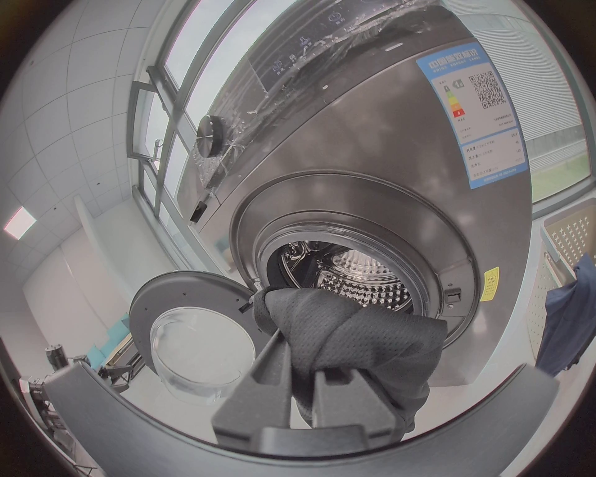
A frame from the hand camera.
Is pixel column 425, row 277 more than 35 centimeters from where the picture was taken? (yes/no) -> No.
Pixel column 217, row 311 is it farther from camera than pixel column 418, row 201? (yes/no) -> Yes.
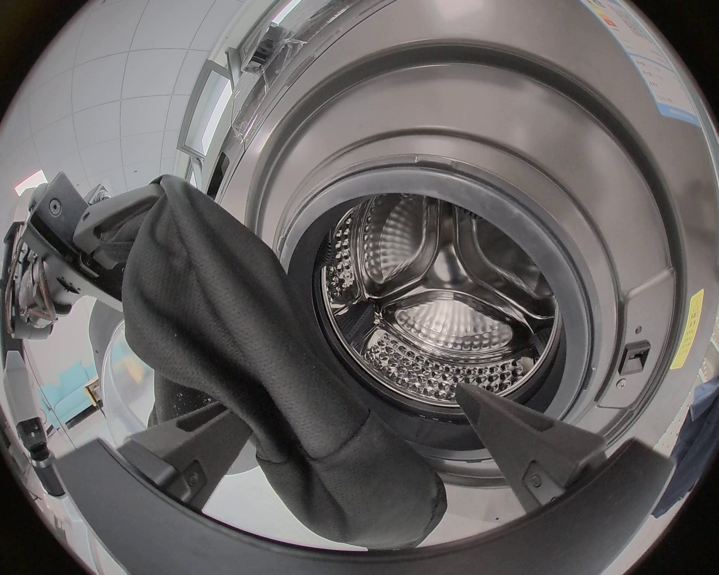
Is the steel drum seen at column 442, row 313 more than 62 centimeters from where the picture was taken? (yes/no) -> No.
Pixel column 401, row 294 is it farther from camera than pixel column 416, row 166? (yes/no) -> Yes.
